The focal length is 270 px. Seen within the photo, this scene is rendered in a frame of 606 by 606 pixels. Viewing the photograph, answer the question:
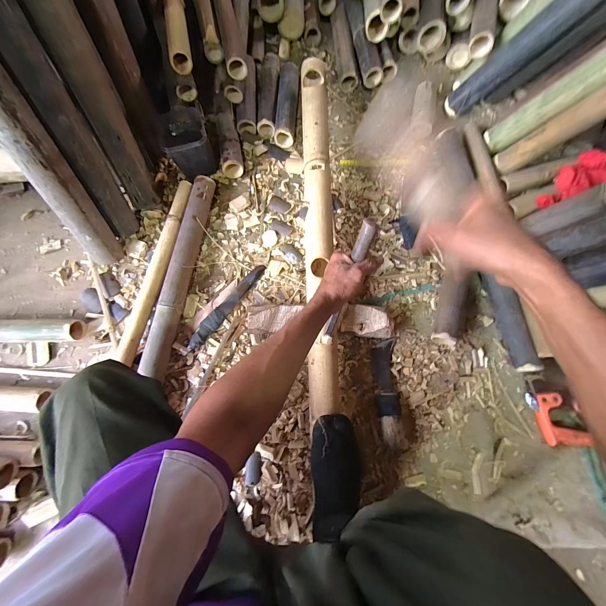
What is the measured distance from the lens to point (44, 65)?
458mm

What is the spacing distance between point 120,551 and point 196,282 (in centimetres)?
59.5

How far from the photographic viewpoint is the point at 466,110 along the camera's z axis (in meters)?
0.763

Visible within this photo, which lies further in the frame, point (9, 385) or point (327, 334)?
point (9, 385)

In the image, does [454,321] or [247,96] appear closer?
[454,321]

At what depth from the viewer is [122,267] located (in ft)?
2.279

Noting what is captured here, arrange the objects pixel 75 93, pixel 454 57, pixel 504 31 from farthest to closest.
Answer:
pixel 454 57
pixel 504 31
pixel 75 93

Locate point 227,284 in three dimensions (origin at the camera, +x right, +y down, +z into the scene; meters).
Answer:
(-0.190, -0.047, 0.685)

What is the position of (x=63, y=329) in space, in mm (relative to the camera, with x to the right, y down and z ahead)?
(-531, 58, 601)

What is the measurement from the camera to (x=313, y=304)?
40.9 cm

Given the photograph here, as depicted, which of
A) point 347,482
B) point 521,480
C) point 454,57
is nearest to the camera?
point 347,482

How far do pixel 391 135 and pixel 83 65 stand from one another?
72.7cm

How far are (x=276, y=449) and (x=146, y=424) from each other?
0.291m

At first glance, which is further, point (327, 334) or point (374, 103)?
point (374, 103)

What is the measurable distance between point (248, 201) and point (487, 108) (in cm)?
75.7

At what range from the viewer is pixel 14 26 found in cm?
41.5

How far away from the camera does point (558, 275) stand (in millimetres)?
238

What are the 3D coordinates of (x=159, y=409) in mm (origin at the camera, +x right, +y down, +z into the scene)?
(-224, 165, 423)

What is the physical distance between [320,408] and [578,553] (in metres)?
0.595

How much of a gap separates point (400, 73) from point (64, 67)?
0.847m

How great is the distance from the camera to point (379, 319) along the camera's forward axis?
0.610m

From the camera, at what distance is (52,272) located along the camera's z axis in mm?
690

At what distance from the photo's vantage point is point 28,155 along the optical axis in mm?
479
